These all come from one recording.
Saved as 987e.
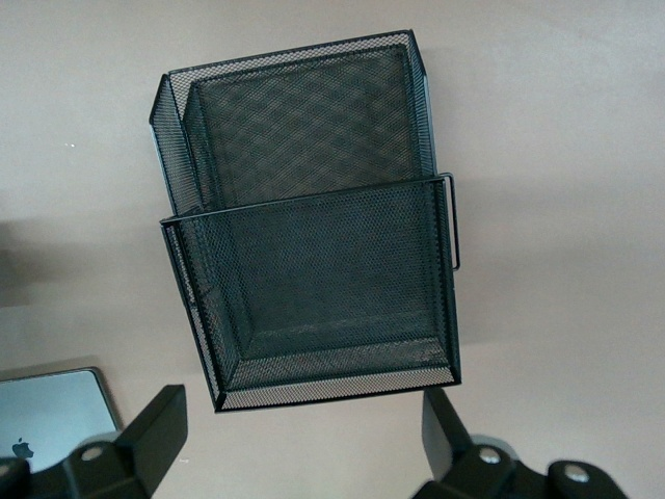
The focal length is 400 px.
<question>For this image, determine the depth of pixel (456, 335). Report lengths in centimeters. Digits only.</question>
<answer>38</answer>
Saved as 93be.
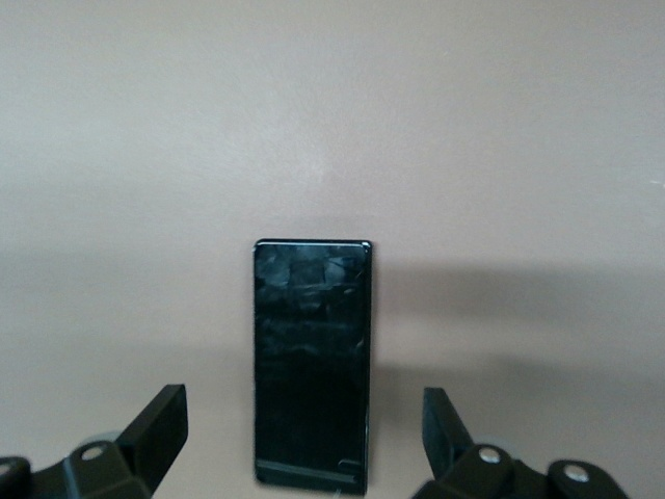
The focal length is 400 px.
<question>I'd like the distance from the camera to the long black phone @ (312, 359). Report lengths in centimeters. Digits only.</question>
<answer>24</answer>
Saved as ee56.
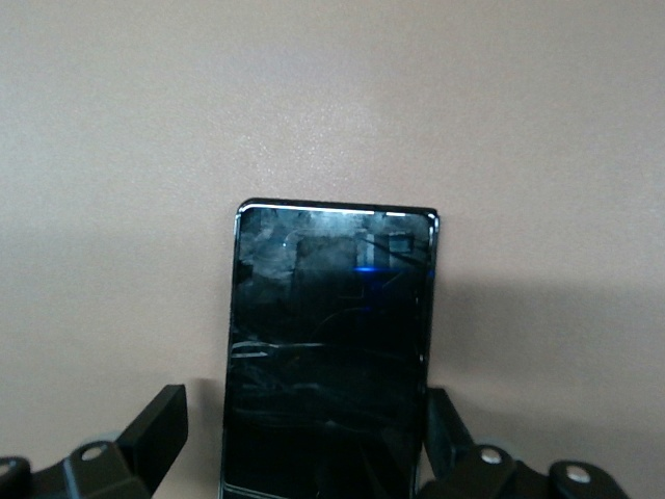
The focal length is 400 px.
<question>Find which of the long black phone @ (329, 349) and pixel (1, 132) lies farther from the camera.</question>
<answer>pixel (1, 132)</answer>
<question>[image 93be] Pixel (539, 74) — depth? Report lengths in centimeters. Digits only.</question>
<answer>22</answer>
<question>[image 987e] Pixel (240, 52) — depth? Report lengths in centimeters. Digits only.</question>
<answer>45</answer>
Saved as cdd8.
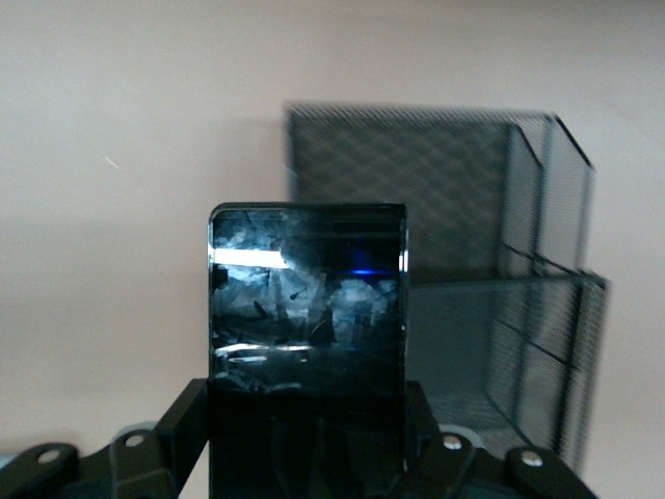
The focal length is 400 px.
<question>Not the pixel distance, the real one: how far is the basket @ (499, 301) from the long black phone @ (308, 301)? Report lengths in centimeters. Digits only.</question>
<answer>37</answer>
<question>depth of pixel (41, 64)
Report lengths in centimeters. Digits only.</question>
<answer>35</answer>
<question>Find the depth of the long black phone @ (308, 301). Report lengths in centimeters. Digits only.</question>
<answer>14</answer>
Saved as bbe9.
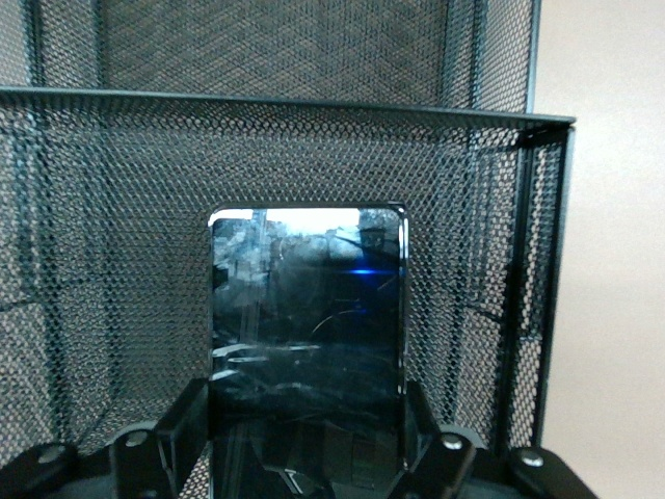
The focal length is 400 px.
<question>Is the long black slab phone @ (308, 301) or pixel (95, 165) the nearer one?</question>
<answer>long black slab phone @ (308, 301)</answer>
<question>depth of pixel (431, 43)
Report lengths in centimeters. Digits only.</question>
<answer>28</answer>
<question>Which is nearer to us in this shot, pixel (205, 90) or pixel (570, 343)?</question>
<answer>pixel (205, 90)</answer>
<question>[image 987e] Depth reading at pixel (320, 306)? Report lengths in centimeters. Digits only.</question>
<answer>53</answer>
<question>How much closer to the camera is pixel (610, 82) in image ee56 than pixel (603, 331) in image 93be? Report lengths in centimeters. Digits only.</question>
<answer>9</answer>
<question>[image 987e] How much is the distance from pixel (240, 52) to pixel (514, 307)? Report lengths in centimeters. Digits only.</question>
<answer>46</answer>
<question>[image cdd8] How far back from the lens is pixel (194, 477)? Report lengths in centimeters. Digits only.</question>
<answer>46</answer>
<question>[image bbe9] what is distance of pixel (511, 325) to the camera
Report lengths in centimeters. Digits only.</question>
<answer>18</answer>
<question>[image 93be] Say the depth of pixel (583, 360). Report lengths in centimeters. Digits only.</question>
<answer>23</answer>
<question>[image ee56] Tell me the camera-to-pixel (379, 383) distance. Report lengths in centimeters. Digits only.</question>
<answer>14</answer>
